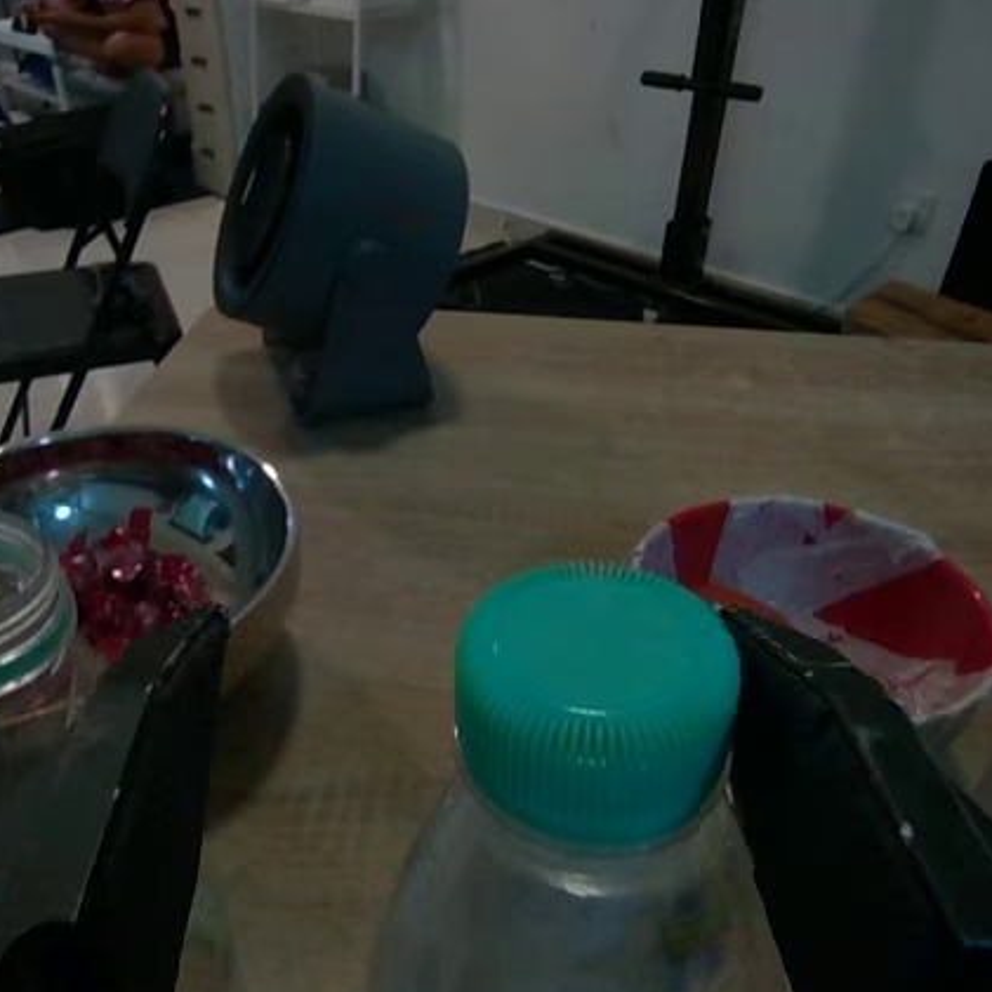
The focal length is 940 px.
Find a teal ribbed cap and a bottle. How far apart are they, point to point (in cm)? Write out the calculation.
Teal ribbed cap: at (594, 668), depth ≈ 9.0 cm
Bottle: at (573, 938), depth ≈ 9.3 cm
Offset in the image plane ≈ 2.8 cm
Depth offset = 9.3 - 9.0 = 0.3 cm
Straight-line distance = sqrt(offset in the image plane^2 + depth offset^2) = sqrt(2.8^2 + 0.3^2) = 2.8 cm
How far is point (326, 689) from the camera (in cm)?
38.4
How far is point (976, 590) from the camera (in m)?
0.331
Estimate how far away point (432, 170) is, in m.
0.510
